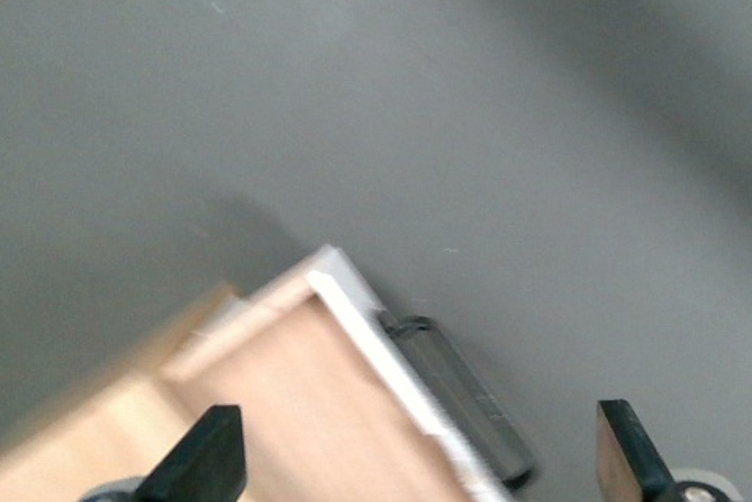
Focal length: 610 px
how much further does the gripper need to advance to be level with the handle
a) 29.8 centimeters b) 44.7 centimeters
a
